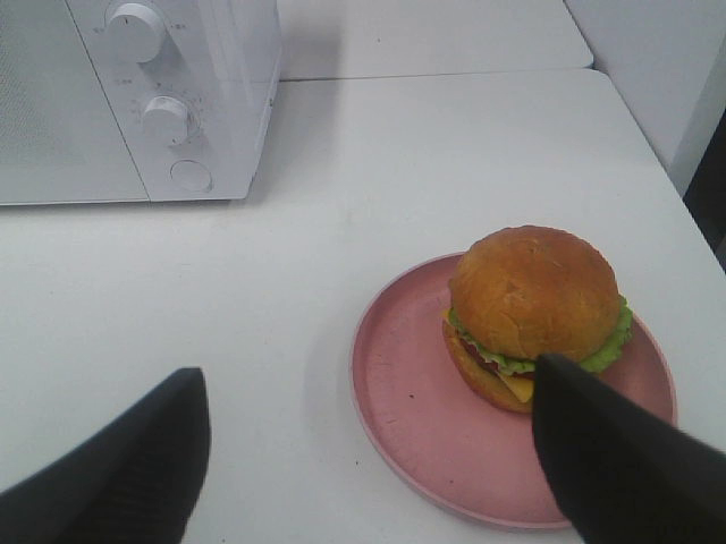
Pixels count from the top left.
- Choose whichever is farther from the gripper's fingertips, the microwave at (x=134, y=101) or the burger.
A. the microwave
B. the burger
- A.
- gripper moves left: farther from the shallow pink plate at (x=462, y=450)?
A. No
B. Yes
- B.
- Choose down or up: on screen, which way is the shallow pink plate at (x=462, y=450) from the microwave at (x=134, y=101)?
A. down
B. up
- A.
